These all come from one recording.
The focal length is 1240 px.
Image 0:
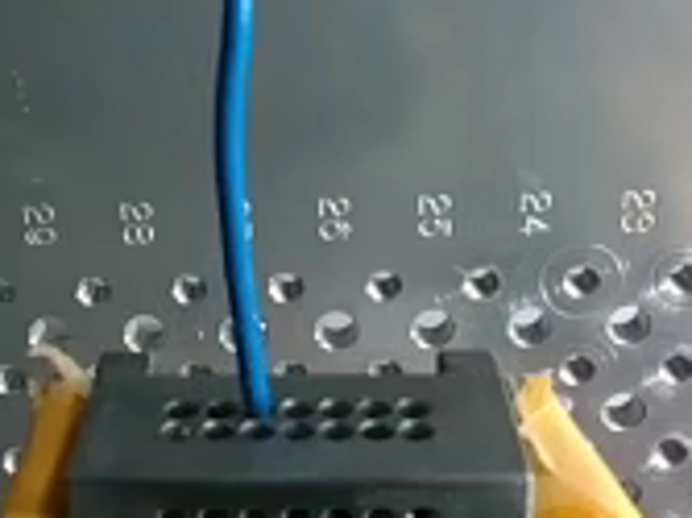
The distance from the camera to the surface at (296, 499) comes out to 4 inches.
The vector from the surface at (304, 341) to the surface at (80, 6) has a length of 3 inches.
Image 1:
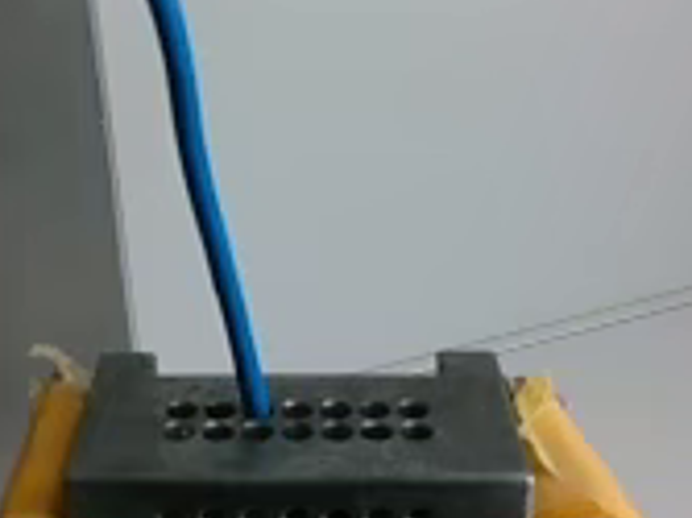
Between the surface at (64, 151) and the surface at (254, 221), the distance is 36 inches.
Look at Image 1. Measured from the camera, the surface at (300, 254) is 48 inches away.
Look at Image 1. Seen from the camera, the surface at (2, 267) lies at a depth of 11 inches.
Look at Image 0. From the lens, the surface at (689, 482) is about 11 inches away.
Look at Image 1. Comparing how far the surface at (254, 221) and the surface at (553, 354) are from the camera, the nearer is the surface at (254, 221).
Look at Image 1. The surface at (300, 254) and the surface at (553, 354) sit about 13 inches from each other.
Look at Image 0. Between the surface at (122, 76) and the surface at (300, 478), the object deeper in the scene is the surface at (122, 76).
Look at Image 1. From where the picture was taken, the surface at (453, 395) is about 5 inches away.
